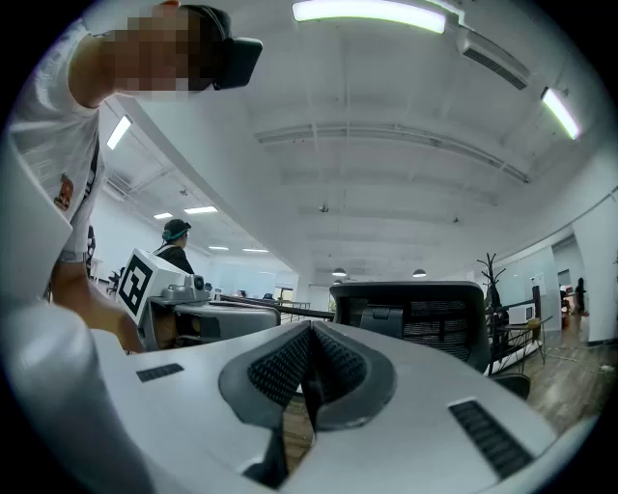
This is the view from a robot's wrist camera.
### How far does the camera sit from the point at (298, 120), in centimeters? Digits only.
212.4

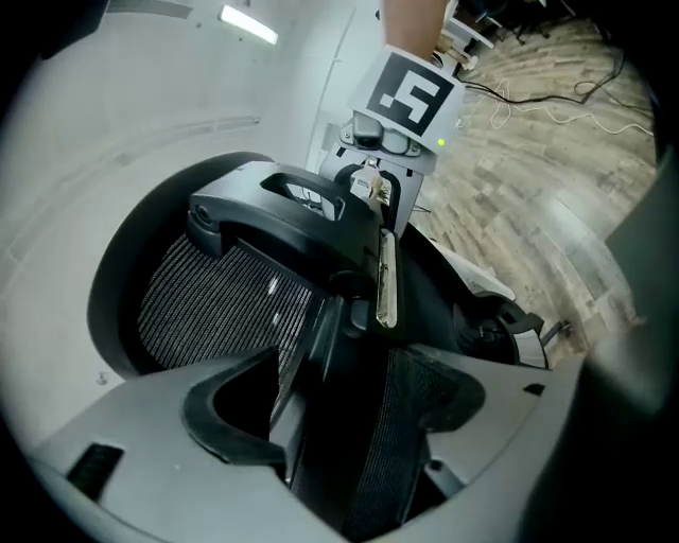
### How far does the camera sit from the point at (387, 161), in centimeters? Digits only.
15.2

